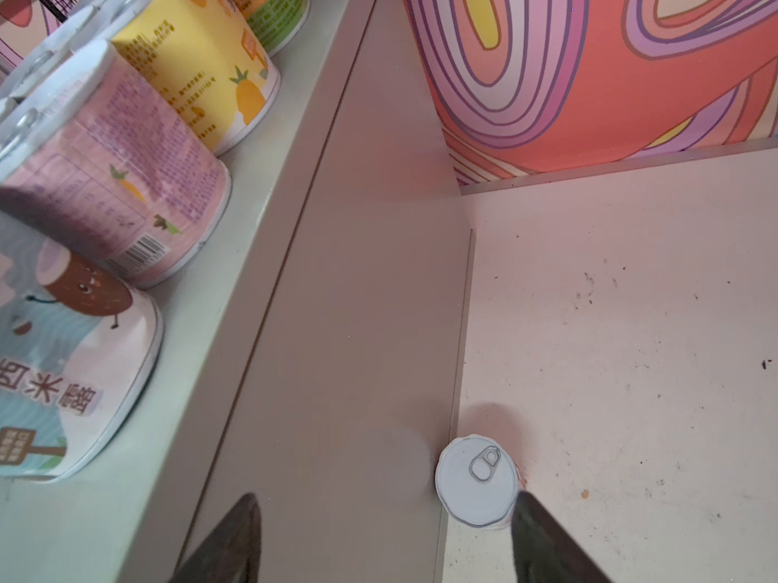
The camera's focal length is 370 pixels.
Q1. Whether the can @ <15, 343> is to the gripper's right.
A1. No.

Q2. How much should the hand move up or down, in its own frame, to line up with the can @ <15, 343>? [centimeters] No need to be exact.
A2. Up by 3 cm.

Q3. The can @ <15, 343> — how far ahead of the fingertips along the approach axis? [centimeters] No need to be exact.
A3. Around 3 cm.

